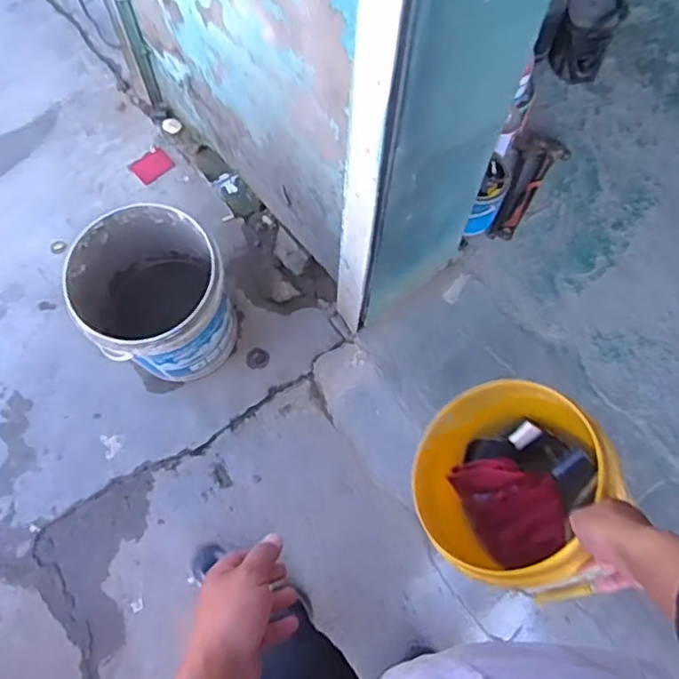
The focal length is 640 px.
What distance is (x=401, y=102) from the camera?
860mm

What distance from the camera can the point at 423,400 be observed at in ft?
4.90

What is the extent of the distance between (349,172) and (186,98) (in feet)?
2.53

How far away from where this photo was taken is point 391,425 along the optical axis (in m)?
1.48

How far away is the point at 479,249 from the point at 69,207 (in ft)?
3.52

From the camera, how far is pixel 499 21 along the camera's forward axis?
2.775 ft

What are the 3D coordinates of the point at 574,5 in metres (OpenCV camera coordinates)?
(0.625, -0.887, 1.707)

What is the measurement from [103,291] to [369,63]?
84.7cm

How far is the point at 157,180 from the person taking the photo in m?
1.71

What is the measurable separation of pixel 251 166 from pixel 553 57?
93.1 centimetres

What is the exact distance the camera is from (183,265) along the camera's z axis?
141.0cm

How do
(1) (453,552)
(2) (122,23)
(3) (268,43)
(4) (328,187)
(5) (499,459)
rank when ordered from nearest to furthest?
(1) (453,552), (5) (499,459), (3) (268,43), (4) (328,187), (2) (122,23)

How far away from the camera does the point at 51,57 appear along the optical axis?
1.89 m

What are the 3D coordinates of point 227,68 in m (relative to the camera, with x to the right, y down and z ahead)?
(-0.231, -0.557, 1.321)

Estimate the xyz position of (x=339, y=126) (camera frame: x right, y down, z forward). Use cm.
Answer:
(0.1, -35.6, 107.4)

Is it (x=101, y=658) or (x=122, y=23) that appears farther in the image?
(x=122, y=23)

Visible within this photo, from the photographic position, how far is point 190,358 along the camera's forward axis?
137.5 centimetres

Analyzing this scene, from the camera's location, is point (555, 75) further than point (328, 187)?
Yes

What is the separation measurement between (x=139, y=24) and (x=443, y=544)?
4.641 ft

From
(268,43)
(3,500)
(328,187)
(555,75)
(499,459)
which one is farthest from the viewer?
(555,75)

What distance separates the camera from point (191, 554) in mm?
1438

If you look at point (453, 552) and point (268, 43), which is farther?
point (268, 43)

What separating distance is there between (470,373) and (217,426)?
2.008ft
